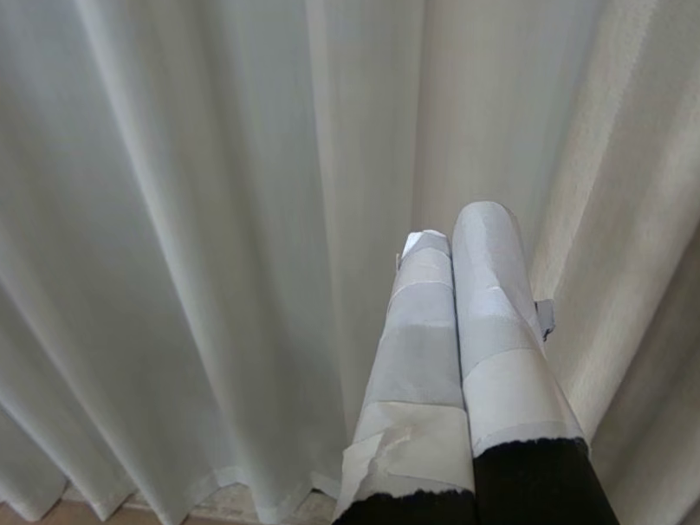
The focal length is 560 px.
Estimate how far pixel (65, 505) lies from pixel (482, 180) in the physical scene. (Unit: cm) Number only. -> 111
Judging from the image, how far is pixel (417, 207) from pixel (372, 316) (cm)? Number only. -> 16
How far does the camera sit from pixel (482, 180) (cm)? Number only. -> 47
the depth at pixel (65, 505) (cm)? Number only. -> 115
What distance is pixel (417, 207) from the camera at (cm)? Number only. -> 51
